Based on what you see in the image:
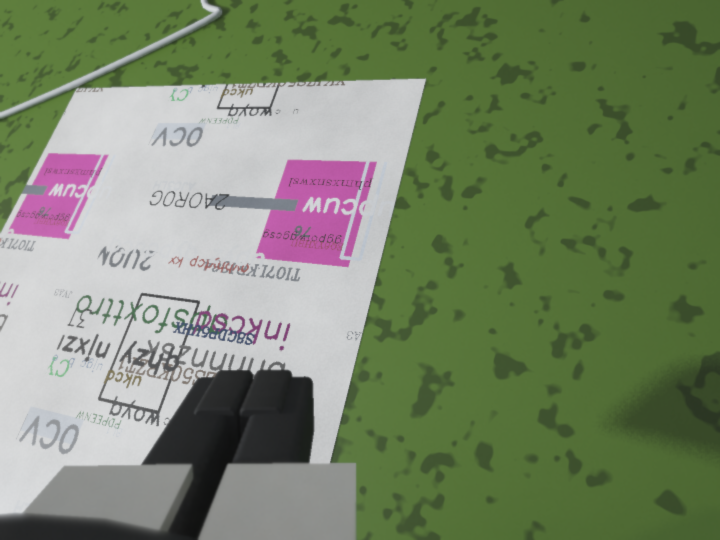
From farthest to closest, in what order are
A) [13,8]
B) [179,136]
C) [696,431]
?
[13,8] → [179,136] → [696,431]

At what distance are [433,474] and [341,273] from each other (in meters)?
0.08

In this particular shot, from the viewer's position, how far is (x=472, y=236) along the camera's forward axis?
0.22 meters

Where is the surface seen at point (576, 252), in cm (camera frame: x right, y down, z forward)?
(7.6, -0.6, 20.6)

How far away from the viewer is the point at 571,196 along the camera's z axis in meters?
0.21

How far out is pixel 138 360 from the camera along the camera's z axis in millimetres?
242

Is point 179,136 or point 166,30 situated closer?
point 179,136

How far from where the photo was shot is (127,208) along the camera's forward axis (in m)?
0.28

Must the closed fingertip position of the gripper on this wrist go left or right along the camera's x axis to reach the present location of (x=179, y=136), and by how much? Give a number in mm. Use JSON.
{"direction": "left", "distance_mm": 64}

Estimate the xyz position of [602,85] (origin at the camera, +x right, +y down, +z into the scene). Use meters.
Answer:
(0.097, -0.074, 0.232)

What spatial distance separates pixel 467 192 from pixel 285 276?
81 millimetres

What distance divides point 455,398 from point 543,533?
4.8 cm

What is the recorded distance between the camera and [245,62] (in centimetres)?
30.4

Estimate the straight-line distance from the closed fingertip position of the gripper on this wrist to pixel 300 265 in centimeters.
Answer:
9.5

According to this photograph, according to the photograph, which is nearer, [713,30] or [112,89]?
[713,30]

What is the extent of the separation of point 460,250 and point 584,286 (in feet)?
0.15

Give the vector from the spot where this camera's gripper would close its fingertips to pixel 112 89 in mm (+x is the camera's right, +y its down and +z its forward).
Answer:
(-113, -136, 178)

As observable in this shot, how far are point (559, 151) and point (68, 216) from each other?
23.5cm

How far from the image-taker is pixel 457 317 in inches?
8.21

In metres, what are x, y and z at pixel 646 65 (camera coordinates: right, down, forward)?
(0.113, -0.081, 0.230)

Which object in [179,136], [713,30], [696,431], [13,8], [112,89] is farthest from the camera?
[13,8]

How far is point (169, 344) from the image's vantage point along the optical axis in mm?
241

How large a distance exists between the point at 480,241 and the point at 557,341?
4.7cm

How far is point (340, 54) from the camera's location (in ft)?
0.94

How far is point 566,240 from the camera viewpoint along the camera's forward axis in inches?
8.21
